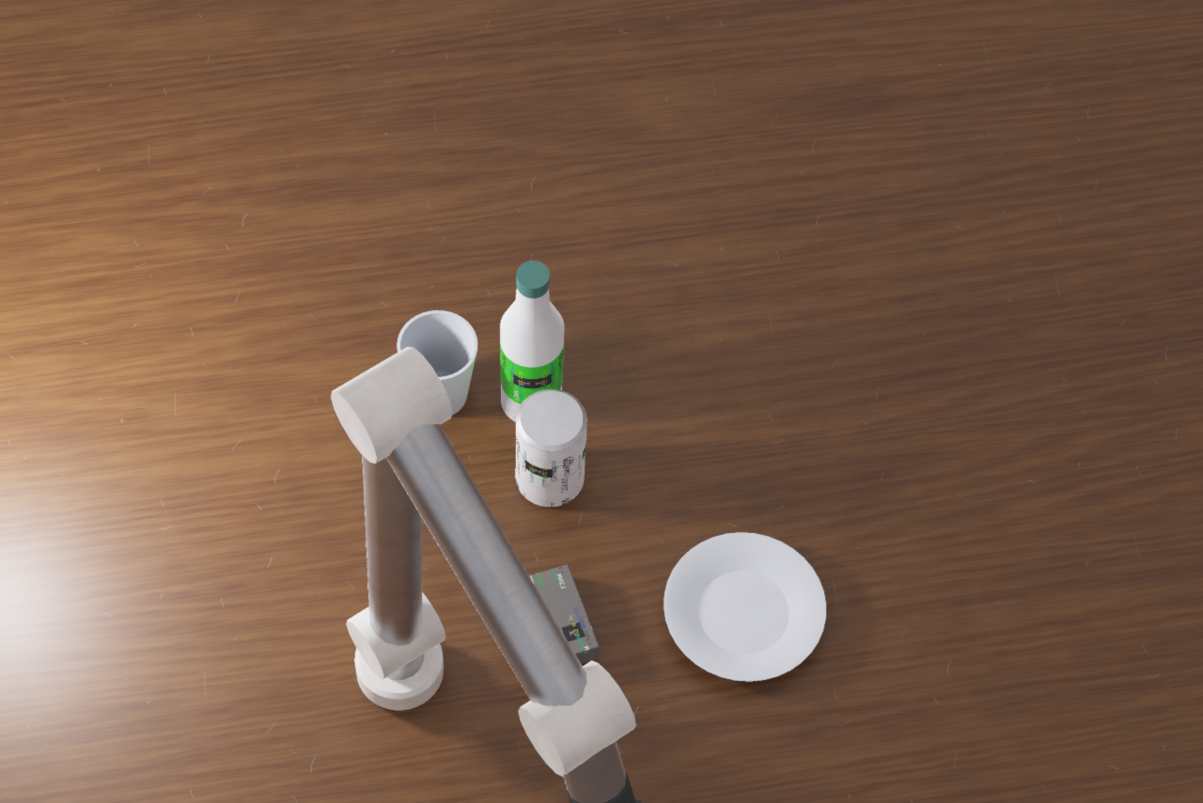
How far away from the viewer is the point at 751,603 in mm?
2380

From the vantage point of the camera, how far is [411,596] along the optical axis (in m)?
2.14

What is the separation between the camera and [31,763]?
2.29 metres

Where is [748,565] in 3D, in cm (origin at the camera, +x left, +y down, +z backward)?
(-14.0, 15.6, -239.7)

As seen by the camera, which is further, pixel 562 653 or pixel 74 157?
pixel 74 157

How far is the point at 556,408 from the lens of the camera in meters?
2.34

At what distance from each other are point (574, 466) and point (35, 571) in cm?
51.8

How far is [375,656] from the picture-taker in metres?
2.22

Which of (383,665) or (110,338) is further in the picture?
(110,338)

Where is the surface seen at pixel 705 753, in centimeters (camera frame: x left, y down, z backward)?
(-9.5, 32.2, -231.0)

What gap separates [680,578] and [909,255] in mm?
445

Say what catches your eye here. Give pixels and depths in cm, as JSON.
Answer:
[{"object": "bottle", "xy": [530, 339], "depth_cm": 233.8}, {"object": "plate", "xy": [744, 606], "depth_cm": 237.8}]

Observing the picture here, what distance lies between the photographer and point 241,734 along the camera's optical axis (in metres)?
2.31

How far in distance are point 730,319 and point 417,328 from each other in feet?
1.07

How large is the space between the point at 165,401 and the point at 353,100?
0.40 meters

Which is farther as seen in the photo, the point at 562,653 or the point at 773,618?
the point at 773,618

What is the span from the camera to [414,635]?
2.23m

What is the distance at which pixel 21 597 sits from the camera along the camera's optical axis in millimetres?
2364
